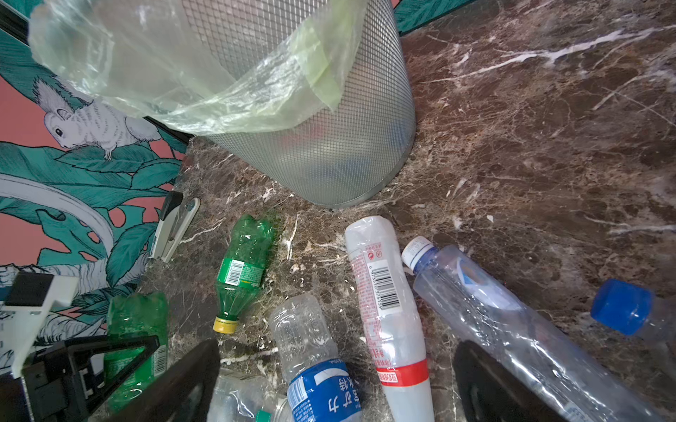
Measured against the claw, the barcode label located at (296, 393) lies left.
The along-axis distance from the fingertips to the blue-capped bottle located at (322, 389) works out to 6.5 cm.
With respect to the fingers, the blue-labelled bottle located at (482, 311) is located on the right.
To aim the arm at the blue-capped bottle located at (322, 389), jog it 1.0 cm to the left and 13.7 cm down.
In the pointing direction, the distance still to close between the jaws and the blue-labelled bottle located at (482, 311) is 6.8 cm.
